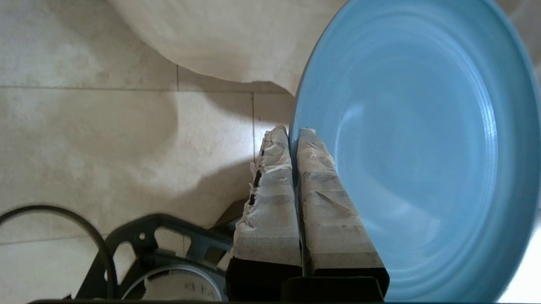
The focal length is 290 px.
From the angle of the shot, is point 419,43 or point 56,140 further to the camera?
point 56,140

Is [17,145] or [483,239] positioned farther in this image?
[17,145]

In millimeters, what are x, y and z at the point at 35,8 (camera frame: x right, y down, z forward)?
(-496, -302, 593)

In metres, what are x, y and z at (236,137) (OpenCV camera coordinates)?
(-0.088, -0.036, 0.727)

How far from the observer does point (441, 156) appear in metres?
0.19

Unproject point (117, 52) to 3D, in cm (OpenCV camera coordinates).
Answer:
(-34.9, -22.6, 64.2)

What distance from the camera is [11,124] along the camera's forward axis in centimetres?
59.3

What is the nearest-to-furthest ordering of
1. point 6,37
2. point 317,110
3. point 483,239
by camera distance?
point 317,110 < point 483,239 < point 6,37

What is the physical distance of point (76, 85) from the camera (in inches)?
24.50

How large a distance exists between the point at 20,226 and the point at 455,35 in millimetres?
824

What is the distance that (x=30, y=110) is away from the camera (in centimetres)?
60.1

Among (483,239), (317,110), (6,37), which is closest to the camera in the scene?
(317,110)

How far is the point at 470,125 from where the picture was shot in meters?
0.20

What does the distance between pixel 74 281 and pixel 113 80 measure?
47.0cm

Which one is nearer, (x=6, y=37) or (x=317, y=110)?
(x=317, y=110)

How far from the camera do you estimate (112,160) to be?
2.131 feet

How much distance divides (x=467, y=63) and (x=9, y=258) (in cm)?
86.3

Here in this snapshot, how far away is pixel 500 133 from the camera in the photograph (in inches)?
7.66

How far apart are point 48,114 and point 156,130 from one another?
22.3cm

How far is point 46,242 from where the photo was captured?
0.62m

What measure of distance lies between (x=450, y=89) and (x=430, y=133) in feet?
0.11

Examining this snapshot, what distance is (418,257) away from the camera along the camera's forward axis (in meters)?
0.18

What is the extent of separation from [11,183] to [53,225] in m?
0.12
